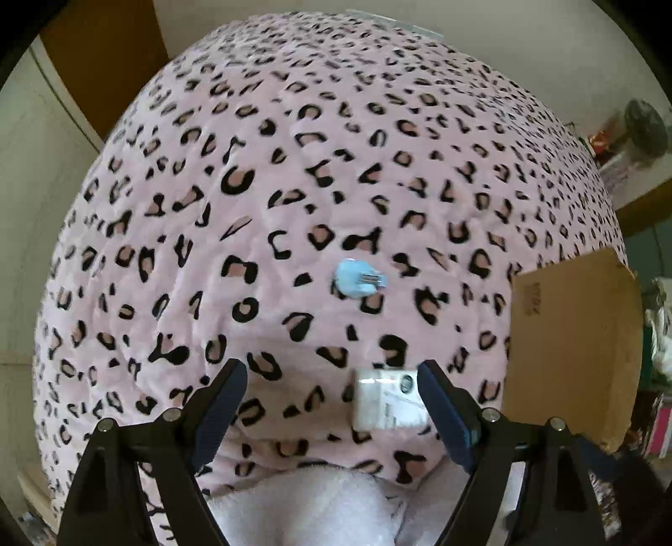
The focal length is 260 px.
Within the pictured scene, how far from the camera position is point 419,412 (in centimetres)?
22.3

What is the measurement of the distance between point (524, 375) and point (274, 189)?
373mm

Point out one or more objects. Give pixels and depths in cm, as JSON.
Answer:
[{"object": "metal spring", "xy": [371, 279], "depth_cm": 24.8}, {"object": "dark round logo", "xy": [407, 383], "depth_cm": 22.9}]

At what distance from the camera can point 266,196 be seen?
10.72 inches

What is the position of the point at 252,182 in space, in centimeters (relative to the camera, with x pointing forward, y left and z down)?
(27.2, 9.1, -12.3)

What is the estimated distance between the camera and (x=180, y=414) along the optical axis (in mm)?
71

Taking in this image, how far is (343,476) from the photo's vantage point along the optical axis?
0.707 ft

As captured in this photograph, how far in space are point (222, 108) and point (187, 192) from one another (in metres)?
0.149

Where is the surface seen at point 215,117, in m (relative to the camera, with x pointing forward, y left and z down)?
(0.282, 0.165, -0.244)

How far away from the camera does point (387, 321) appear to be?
268 mm

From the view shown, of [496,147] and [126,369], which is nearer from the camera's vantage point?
[126,369]

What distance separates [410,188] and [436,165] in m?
0.062

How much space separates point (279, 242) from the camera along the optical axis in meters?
0.268

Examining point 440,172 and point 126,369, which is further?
point 440,172

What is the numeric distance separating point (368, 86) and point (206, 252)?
35.5 cm

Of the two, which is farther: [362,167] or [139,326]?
[362,167]

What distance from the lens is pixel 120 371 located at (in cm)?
22.0

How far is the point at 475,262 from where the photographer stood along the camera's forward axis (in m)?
0.292
